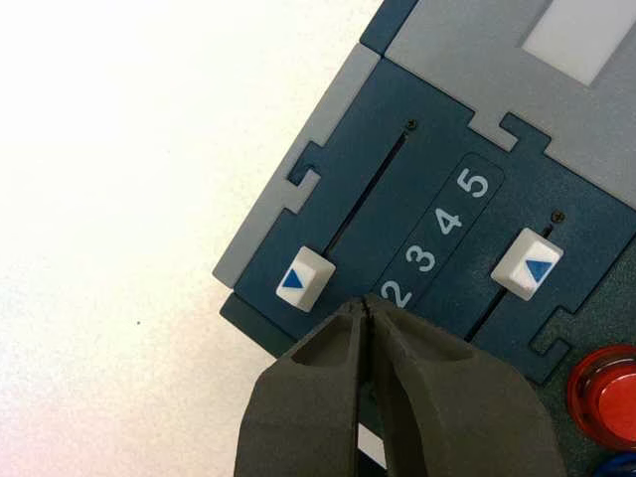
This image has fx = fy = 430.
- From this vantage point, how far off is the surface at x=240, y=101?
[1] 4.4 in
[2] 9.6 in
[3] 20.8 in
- 2
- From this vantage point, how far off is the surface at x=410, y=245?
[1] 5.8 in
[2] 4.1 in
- 1
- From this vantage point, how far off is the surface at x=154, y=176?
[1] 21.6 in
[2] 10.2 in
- 2
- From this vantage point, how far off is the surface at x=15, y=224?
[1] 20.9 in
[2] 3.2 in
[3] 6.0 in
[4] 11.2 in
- 4
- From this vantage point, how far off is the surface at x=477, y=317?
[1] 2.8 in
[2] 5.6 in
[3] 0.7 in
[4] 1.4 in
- 2
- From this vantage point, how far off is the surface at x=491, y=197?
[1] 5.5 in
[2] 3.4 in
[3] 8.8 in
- 1
